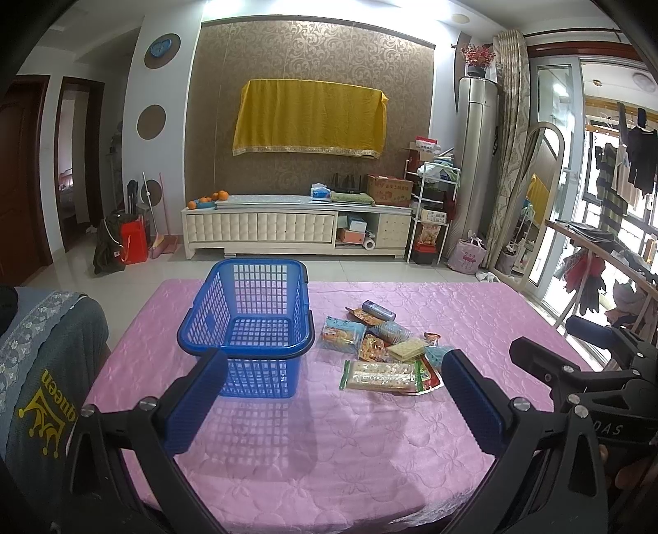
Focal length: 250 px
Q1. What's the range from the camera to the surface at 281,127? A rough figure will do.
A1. 1.6 m

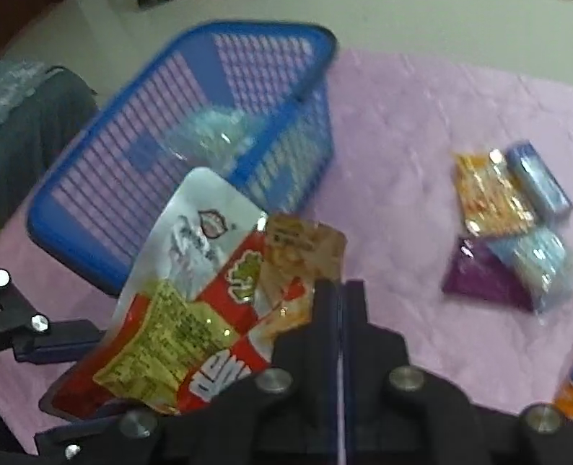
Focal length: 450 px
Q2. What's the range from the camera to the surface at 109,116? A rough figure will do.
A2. 0.3 m

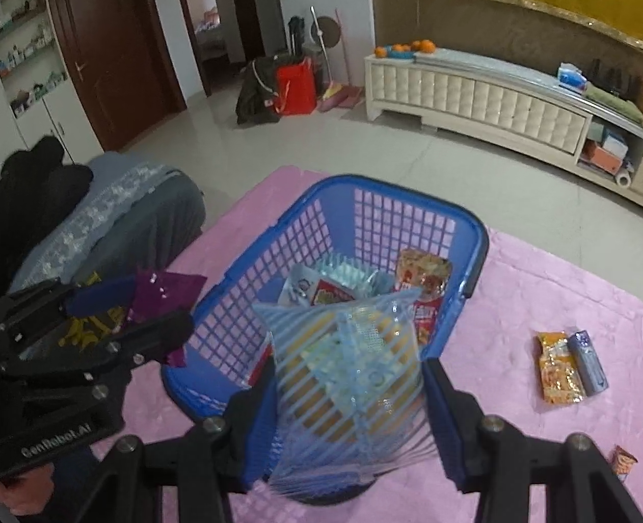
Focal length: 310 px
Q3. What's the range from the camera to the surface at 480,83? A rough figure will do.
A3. 1.1 m

